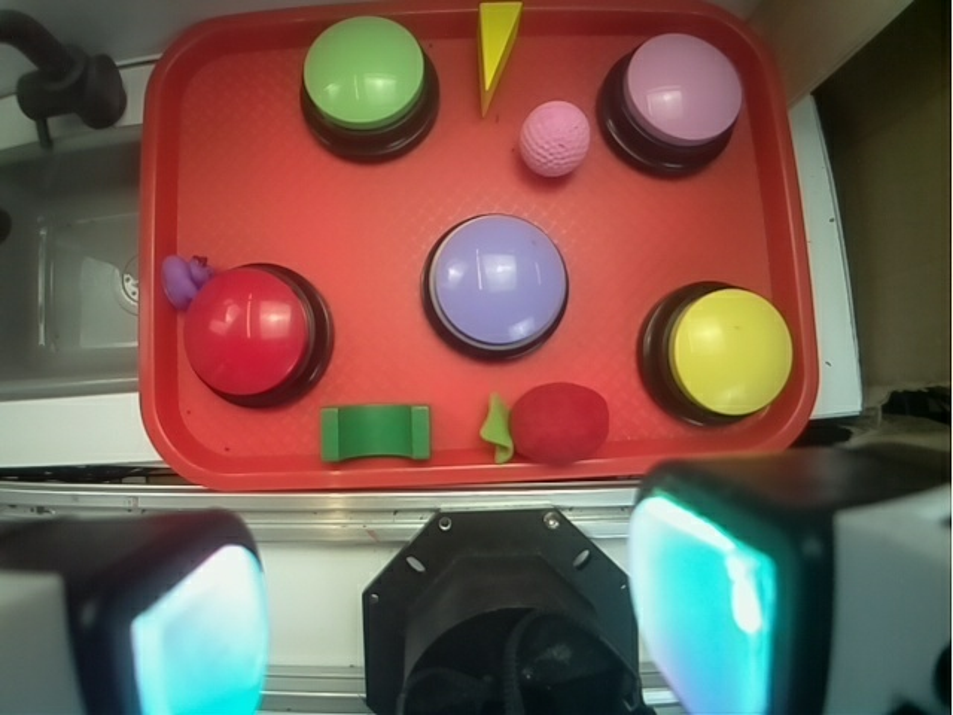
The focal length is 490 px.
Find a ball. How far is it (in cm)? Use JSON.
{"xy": [554, 137], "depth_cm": 27.4}
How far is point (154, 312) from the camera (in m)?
0.29
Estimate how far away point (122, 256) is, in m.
0.31
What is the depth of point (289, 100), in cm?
31.2
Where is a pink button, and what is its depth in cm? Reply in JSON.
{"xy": [679, 93], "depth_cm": 27.6}
